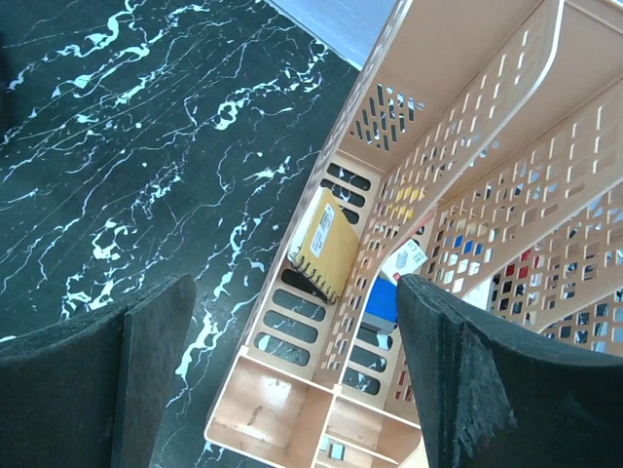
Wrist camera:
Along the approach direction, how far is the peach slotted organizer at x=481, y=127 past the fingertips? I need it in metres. Approximately 0.127 metres
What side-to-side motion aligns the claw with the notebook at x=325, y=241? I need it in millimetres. Right by 23 millimetres
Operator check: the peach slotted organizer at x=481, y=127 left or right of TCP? Right
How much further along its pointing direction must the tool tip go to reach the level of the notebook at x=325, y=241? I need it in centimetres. Approximately 14.5 centimetres
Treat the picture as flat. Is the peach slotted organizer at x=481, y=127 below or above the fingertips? Above
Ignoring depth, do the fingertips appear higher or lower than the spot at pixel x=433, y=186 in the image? Lower
